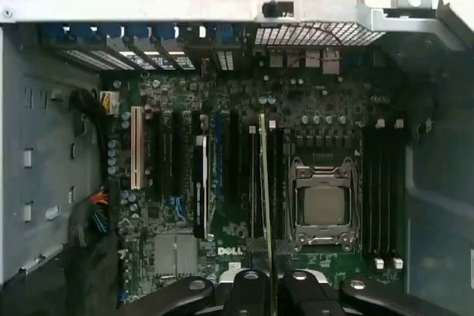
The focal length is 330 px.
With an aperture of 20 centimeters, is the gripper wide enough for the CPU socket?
Yes.
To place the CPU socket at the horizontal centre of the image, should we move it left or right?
Left.
